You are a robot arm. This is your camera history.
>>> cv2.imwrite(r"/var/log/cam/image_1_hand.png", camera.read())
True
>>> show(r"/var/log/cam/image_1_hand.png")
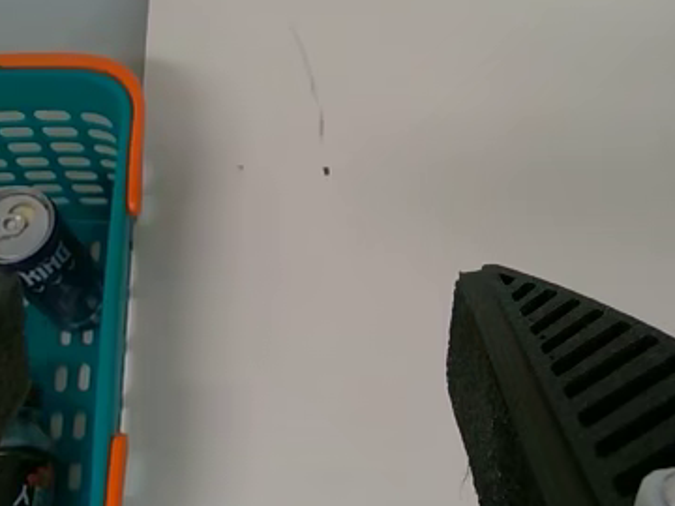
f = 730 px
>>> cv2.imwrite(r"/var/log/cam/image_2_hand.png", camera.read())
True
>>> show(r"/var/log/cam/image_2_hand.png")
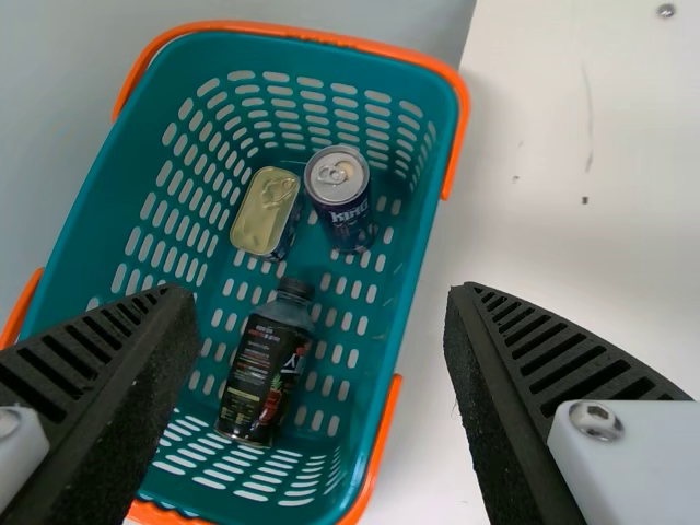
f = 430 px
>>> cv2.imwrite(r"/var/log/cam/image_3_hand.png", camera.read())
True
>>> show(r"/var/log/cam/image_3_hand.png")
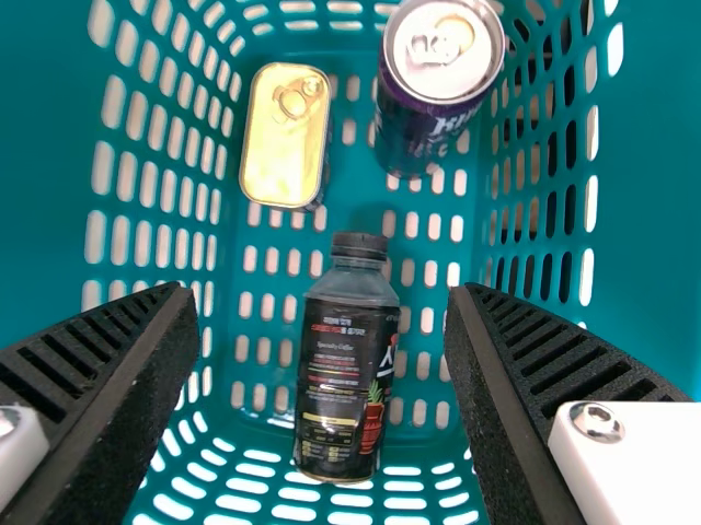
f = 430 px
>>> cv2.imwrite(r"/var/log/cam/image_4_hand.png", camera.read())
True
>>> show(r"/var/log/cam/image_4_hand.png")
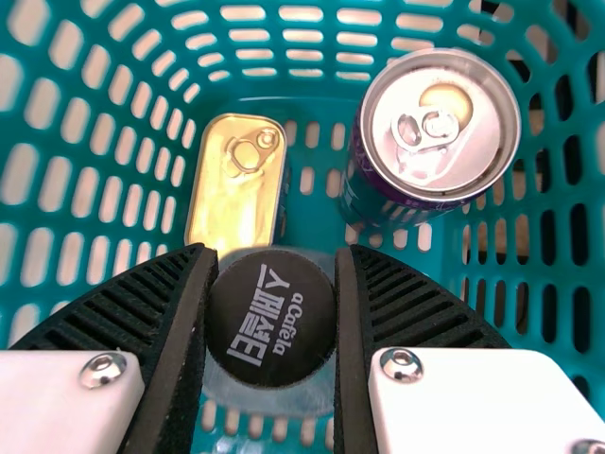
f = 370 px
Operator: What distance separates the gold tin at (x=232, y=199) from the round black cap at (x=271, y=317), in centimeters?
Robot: 14.6 cm.
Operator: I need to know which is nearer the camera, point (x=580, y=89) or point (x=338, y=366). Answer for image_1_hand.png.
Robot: Point (x=338, y=366).
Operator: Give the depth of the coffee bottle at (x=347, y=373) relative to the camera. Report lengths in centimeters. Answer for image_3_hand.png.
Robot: 26.9 cm.
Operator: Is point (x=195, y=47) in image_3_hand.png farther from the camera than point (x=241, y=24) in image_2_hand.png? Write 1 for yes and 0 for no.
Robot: 0
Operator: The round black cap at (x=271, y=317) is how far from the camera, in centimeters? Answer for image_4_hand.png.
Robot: 10.2 cm.
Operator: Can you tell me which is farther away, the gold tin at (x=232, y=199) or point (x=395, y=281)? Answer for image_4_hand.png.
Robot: The gold tin at (x=232, y=199).
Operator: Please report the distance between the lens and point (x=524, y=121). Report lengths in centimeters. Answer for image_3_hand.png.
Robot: 26.7 cm.
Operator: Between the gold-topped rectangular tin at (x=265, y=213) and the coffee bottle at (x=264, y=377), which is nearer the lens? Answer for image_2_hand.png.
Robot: The coffee bottle.
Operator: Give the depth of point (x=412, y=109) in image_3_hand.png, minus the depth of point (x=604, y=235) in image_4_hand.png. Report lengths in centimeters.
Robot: 6.7 cm.
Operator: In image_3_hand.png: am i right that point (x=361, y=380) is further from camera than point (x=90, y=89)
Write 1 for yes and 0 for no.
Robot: 1
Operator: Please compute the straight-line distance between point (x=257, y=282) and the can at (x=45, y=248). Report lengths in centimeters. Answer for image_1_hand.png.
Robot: 13.8 cm.
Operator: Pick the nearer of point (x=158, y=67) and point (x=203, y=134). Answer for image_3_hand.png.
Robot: Point (x=158, y=67).
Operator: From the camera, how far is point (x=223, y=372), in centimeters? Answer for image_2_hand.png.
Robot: 47.5 cm.
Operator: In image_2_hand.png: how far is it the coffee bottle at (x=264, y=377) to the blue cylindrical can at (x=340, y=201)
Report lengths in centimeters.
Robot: 18.2 cm.
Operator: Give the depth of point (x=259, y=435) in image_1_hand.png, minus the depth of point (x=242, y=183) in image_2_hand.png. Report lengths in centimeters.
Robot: -8.8 cm.
